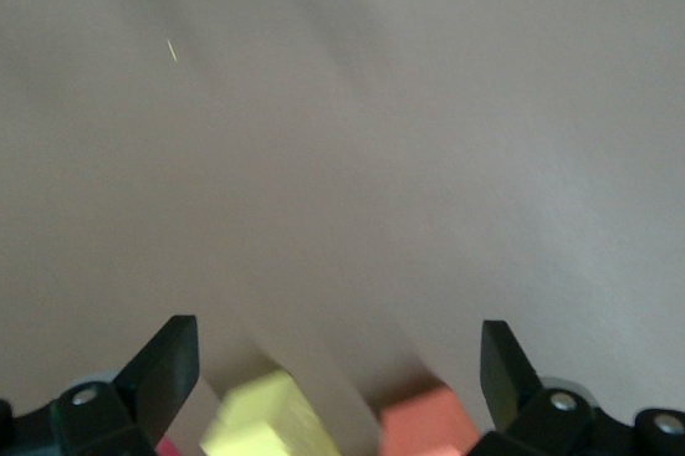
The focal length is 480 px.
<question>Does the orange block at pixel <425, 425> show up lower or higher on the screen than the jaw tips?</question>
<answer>Lower</answer>
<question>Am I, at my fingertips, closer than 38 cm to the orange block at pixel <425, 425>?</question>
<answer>Yep</answer>
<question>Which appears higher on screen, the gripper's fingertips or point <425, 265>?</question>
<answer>Point <425, 265></answer>
